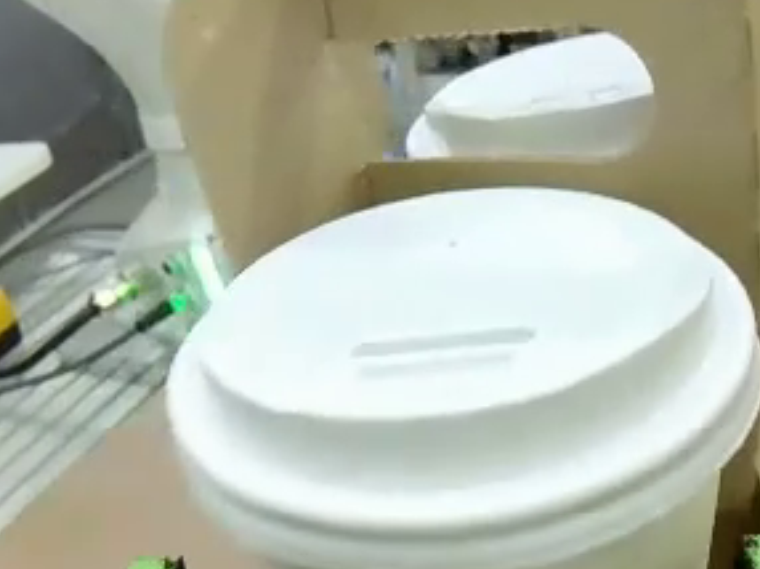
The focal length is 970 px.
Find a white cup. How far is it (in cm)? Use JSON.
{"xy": [466, 408], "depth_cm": 10.9}
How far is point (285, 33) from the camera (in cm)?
17.2
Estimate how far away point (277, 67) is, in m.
0.172
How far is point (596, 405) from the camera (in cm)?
11.1
